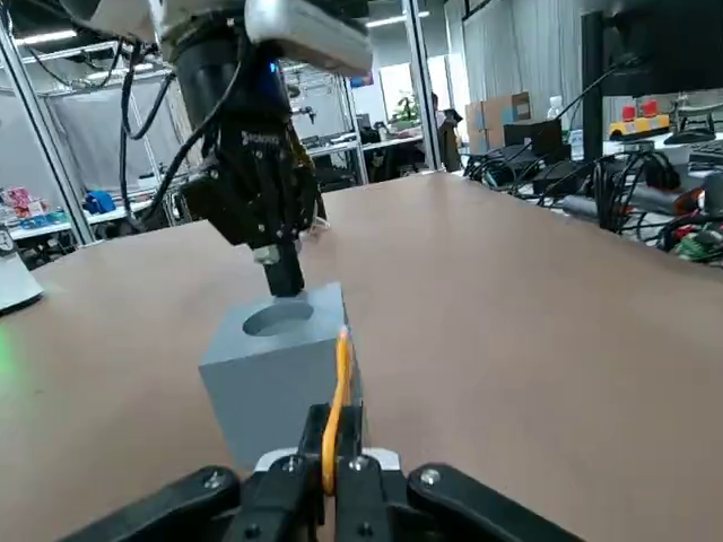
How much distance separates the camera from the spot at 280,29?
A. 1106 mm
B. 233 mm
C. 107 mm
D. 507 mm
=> B.
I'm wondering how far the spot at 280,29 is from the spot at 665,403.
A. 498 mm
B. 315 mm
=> B.
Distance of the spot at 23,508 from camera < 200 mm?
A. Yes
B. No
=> B.
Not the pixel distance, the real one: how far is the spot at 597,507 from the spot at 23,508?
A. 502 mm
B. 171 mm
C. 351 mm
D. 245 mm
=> C.
